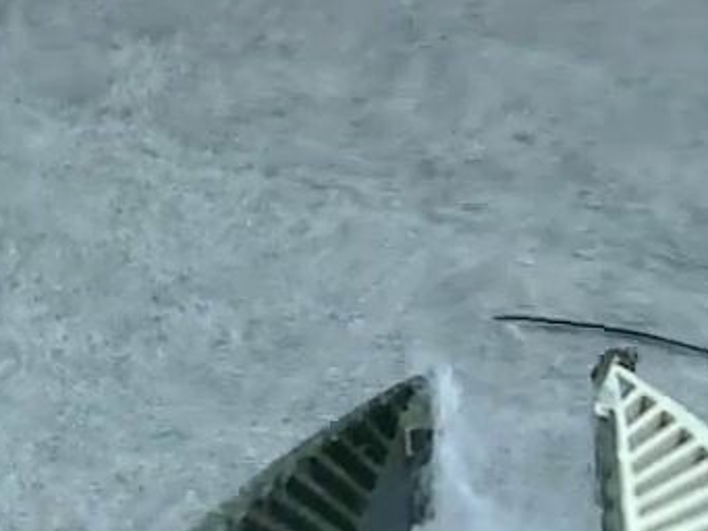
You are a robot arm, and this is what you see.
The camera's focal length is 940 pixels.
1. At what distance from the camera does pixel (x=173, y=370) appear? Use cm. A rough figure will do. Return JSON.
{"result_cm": 31}
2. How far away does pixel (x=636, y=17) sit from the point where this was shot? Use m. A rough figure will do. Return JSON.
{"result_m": 0.26}
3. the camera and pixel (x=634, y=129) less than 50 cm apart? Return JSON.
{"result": true}
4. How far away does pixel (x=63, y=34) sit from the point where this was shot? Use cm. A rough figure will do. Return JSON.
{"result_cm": 34}
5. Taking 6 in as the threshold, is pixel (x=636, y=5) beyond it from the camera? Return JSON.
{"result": true}
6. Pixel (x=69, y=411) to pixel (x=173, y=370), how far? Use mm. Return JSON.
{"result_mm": 40}
